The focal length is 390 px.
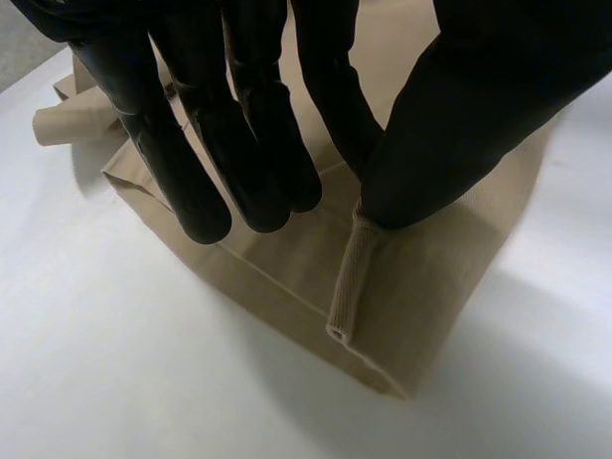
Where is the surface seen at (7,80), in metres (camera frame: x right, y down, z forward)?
(-0.483, -0.241, 0.637)

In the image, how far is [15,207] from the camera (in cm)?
30.8

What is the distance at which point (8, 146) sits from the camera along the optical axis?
0.385 meters

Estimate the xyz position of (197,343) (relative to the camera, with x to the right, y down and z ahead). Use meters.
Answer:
(-0.056, 0.059, 0.200)

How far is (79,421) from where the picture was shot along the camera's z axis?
0.616 ft

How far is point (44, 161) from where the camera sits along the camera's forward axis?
1.126 ft

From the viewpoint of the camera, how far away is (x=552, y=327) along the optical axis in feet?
0.537

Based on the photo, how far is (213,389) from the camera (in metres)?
0.184

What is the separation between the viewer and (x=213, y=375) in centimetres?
18.8

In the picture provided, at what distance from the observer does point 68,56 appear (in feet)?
2.001

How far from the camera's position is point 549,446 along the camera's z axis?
13.8cm

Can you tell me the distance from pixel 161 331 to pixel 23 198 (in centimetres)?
20.0

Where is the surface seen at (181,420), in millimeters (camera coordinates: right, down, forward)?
(-58, 89, 179)
